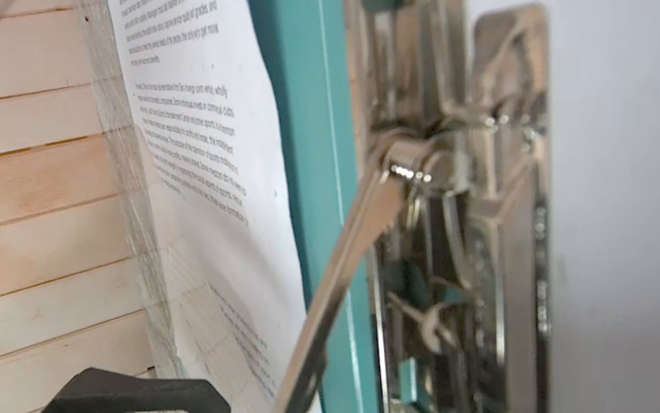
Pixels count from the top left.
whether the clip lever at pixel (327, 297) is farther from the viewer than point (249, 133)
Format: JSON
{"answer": false}

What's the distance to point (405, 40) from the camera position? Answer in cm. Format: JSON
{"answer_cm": 8.0}

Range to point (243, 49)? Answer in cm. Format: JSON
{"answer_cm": 13.6}

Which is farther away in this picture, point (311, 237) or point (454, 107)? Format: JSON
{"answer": "point (311, 237)"}

